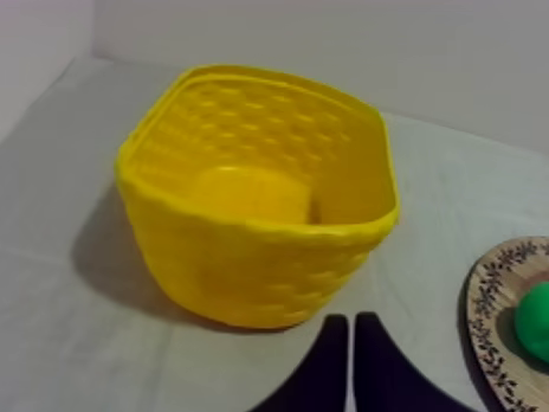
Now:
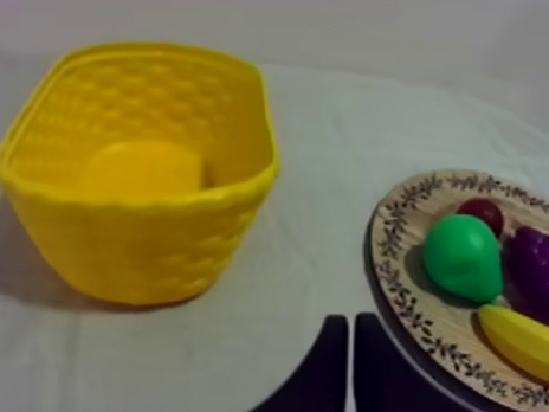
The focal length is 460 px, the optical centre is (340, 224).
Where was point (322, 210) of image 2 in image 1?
[422, 261]
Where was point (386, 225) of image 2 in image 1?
[482, 284]
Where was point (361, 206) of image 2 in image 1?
[457, 262]
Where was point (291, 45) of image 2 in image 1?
[403, 94]
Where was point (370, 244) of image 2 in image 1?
[466, 300]
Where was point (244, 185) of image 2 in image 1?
[366, 226]
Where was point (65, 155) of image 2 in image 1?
[177, 168]
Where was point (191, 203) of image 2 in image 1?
[314, 235]
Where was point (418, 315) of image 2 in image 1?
[503, 375]
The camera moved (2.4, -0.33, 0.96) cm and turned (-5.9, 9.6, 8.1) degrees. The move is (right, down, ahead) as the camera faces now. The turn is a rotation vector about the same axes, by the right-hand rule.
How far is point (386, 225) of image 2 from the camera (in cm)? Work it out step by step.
Match in image 1: (482, 284)
Lens distortion: too large to triangulate
Depth by eye ≈ 43.6 cm
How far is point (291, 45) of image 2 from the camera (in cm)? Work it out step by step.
Match in image 1: (403, 94)
Lens distortion: too large to triangulate
Depth by eye ≈ 65.4 cm
